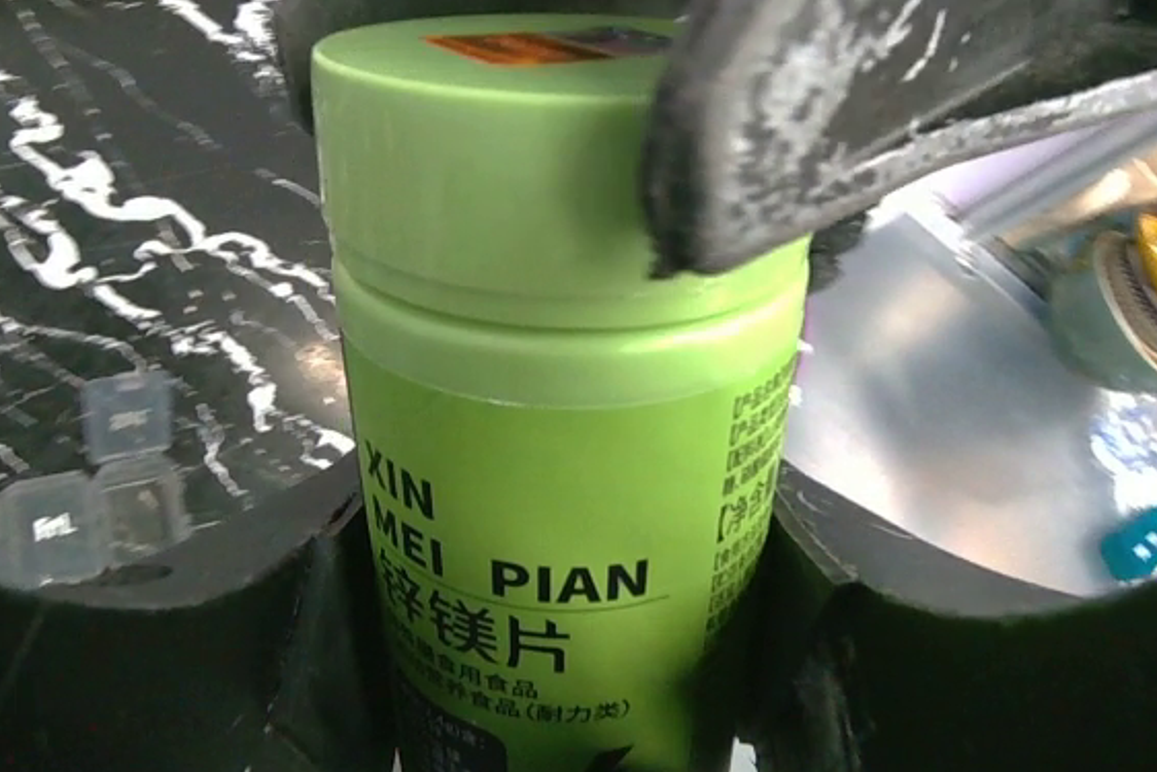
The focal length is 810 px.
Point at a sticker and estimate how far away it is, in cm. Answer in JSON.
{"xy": [558, 46], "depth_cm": 7.9}
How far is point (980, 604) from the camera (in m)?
0.065
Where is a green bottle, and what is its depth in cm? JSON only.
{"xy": [571, 416], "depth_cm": 7.0}
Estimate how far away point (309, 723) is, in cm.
8.6
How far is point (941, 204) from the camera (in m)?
0.747
